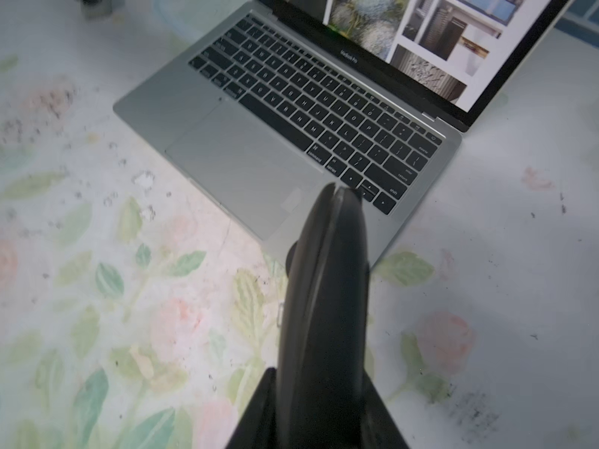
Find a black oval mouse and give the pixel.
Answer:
[328,272]

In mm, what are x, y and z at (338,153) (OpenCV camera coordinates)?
(40, -67, 257)

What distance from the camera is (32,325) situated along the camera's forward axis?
0.701ft

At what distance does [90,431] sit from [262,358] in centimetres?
13.4

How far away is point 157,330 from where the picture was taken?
0.211m

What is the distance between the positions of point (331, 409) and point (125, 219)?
10.01 inches

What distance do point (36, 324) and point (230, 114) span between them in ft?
0.803

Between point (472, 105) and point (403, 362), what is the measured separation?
0.760 ft

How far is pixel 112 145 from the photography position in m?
0.273

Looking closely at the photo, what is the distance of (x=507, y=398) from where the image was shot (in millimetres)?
188

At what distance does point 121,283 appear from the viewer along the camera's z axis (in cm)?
22.5

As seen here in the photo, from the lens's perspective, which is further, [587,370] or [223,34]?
[223,34]

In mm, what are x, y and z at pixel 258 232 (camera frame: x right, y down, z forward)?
(-37, 7, 234)

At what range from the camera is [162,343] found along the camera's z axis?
0.682 ft

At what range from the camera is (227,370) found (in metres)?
0.200

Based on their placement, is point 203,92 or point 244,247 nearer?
point 244,247

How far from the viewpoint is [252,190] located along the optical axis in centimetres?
24.6
